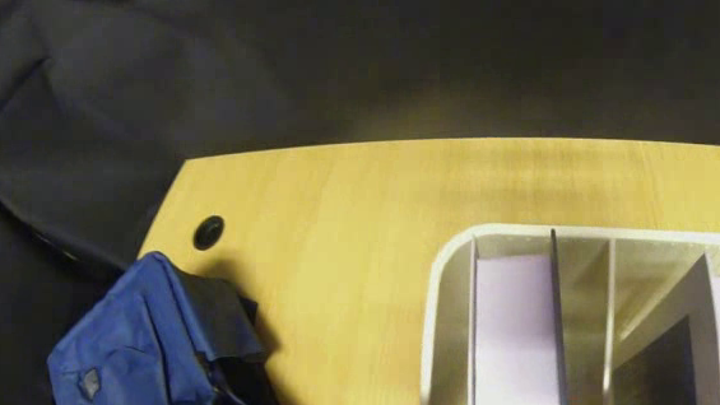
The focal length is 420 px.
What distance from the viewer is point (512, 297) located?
0.423 ft

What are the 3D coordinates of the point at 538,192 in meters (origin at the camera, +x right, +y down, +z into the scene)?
(0.179, -0.013, 0.386)

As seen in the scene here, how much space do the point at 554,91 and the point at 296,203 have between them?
0.316m

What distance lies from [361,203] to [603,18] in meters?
0.316

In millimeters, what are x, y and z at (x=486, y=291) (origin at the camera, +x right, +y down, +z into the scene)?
(43, 35, 134)

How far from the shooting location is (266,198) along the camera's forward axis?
508 millimetres

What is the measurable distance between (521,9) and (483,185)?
0.215 meters

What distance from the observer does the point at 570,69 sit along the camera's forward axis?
0.302 meters

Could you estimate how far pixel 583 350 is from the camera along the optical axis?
10.21 inches

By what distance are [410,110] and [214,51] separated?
22.0cm

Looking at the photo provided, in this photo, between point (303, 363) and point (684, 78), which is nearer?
point (684, 78)

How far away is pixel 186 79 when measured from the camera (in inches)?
15.56

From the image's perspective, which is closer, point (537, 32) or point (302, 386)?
point (537, 32)

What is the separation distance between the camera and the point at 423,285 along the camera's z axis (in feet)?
1.213

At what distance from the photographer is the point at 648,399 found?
0.137 metres

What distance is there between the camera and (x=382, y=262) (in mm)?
400

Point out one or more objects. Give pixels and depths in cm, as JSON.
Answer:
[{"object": "book", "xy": [515, 373], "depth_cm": 11.1}]

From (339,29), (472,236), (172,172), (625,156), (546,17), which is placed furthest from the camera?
(172,172)
